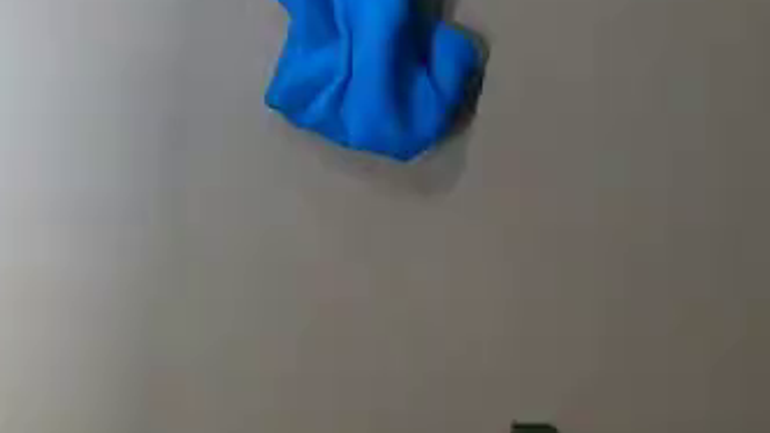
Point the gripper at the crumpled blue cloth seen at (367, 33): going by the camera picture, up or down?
In the picture, up.
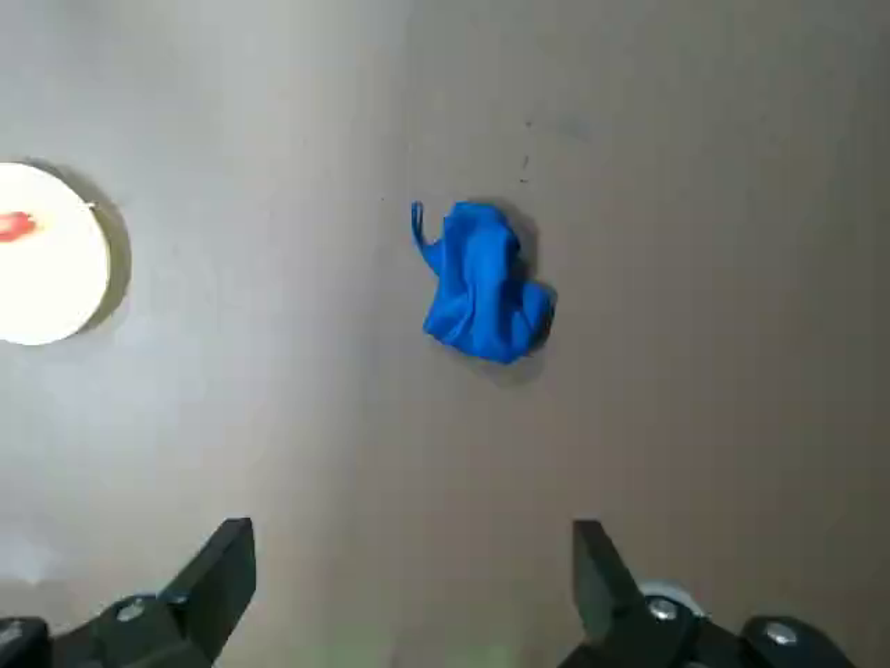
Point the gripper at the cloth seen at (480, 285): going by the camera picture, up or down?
In the picture, up.
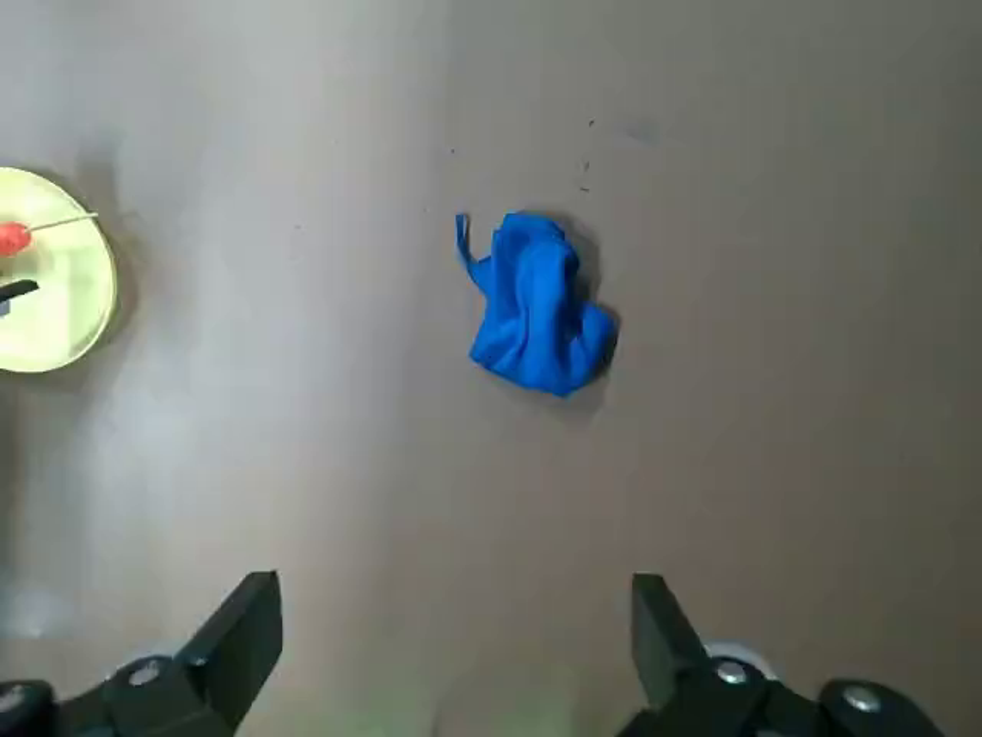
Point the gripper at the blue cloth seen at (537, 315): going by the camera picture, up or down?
In the picture, up.
